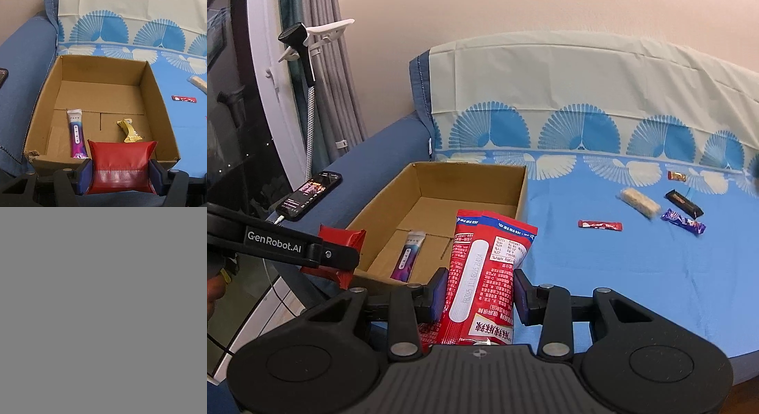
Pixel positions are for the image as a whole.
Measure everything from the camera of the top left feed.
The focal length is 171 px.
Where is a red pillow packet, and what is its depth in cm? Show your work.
Position in the image: (121, 166)
Opposite edges: (121, 191), (122, 142)
Apparent size = √((122 − 121)² + (191 − 142)²) = 49 px
True size ≈ 4.4 cm
Depth = focal length × true size ÷ apparent size = 171 × 4.4 ÷ 49 = 15.4 cm
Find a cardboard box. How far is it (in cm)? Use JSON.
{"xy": [100, 107], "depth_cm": 48.9}
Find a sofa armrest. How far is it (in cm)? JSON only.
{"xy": [9, 96], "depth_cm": 31.7}
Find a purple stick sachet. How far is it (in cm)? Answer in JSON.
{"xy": [76, 133], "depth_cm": 40.1}
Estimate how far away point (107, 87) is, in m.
0.550
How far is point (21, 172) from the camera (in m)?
0.306
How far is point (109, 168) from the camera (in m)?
0.142
